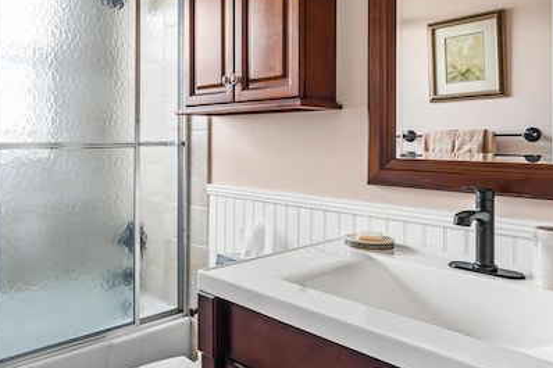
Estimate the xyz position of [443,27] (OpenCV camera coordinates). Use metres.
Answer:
(0.44, -0.42, 1.25)

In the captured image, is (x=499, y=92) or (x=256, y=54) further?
(x=256, y=54)

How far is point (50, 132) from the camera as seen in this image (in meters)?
1.61

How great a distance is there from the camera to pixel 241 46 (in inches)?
58.6

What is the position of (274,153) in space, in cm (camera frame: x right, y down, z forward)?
(-1, -12, 169)

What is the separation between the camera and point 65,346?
1701mm

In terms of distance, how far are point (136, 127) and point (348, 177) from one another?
0.94 metres

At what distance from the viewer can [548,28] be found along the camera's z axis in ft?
3.57

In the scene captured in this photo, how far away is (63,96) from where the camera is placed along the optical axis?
1.64 m

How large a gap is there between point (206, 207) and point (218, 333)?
107 cm

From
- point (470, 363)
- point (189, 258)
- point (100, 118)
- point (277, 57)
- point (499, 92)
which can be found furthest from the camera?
point (189, 258)

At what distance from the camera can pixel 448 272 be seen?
109 centimetres

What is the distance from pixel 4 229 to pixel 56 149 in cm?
34

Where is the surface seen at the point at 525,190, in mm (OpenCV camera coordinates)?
(575, 12, 1156)

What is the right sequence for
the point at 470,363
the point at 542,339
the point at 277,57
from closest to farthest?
the point at 470,363
the point at 542,339
the point at 277,57

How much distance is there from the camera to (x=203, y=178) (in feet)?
6.54

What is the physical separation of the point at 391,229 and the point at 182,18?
1.35 m

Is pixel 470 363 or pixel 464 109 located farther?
pixel 464 109

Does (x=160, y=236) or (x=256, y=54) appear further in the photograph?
(x=160, y=236)

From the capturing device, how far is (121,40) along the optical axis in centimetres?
181

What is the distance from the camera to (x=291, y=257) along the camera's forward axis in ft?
3.81

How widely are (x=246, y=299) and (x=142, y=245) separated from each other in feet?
3.86

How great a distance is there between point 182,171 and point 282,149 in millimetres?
616
